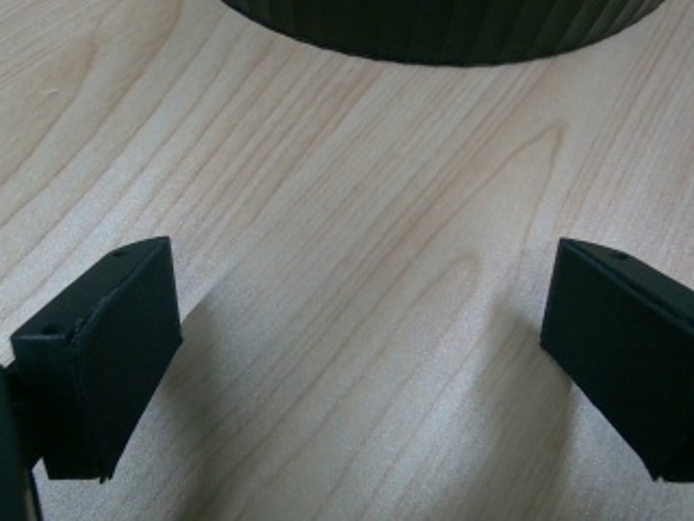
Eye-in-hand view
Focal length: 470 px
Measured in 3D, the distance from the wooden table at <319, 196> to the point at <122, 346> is 6 cm.
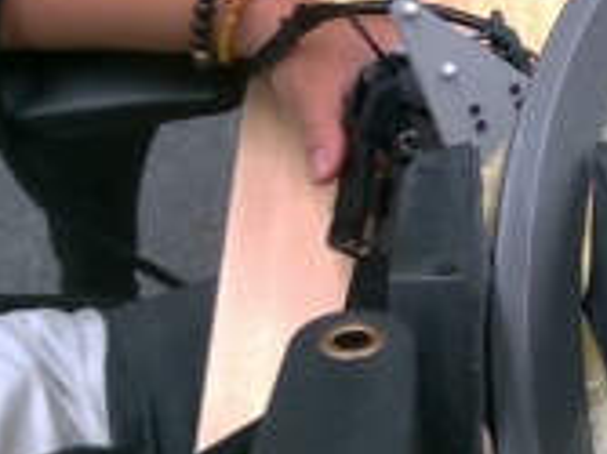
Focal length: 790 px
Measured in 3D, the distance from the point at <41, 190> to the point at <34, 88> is 6 cm.
